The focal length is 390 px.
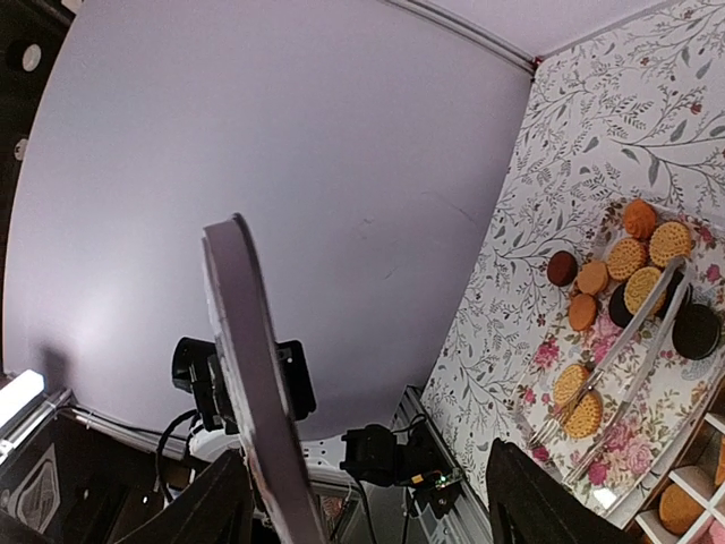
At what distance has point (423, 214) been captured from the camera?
726 mm

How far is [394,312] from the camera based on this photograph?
75.4cm

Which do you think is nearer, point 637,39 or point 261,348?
point 261,348

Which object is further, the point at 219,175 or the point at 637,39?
the point at 219,175

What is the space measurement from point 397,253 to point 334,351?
22.8cm

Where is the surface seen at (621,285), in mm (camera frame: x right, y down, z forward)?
(259, 15, 329)

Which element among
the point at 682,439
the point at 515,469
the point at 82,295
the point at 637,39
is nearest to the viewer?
the point at 515,469

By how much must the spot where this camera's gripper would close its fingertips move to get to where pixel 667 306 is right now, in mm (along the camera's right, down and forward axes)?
(265, -20, 172)

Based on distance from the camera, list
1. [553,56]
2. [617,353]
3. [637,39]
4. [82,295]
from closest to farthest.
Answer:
[617,353] → [637,39] → [553,56] → [82,295]

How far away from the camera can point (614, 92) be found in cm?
41.0

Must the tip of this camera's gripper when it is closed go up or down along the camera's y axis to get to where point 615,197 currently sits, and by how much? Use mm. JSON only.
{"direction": "up", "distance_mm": 137}

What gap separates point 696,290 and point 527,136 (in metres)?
0.446

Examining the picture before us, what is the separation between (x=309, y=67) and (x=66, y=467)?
4566mm

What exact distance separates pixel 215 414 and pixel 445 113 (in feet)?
2.117

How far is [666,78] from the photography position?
0.318 m

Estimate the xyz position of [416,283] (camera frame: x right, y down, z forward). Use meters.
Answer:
(0.102, 0.028, 0.750)

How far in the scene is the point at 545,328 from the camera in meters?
0.448

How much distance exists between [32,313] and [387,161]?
82.7 centimetres

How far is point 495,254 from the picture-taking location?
2.039ft

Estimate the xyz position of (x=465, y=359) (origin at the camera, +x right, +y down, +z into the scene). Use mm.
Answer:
(166, 148, 609)

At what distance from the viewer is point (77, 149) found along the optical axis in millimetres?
584

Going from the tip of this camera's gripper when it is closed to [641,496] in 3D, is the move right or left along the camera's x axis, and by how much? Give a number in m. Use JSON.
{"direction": "right", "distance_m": 0.239}

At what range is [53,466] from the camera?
2597 millimetres

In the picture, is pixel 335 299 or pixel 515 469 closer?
pixel 515 469

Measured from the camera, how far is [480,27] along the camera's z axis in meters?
0.638

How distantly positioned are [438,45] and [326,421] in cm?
80.3

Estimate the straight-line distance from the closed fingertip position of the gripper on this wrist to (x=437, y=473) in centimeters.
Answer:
51.8
